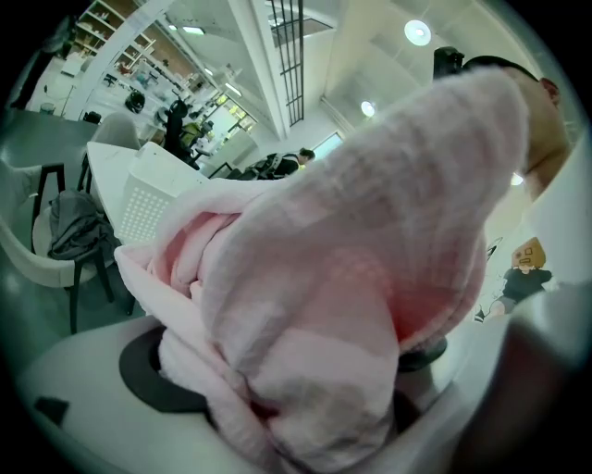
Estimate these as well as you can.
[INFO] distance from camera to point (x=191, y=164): 1.49 m
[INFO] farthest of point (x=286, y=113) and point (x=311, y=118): Point (x=311, y=118)
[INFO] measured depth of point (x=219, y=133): 4.68 m
